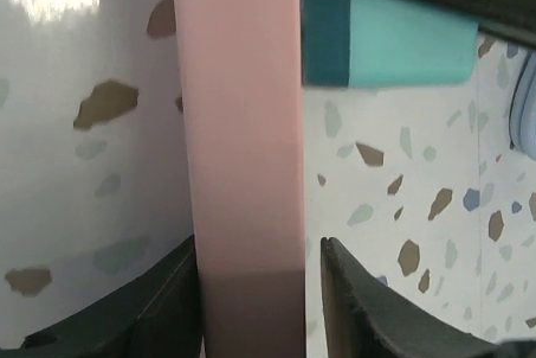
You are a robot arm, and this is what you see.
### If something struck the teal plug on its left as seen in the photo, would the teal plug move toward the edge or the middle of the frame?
the edge

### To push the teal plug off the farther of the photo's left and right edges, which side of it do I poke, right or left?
right

